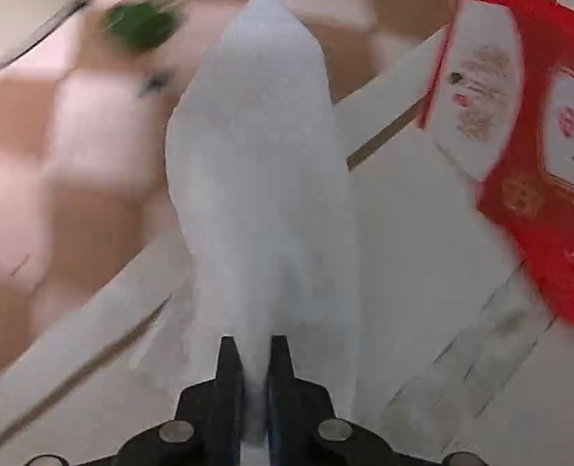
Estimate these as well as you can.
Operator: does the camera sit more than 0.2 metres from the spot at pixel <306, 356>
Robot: No
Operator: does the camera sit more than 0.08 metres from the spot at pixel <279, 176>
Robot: Yes
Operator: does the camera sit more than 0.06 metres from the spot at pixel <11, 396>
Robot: Yes
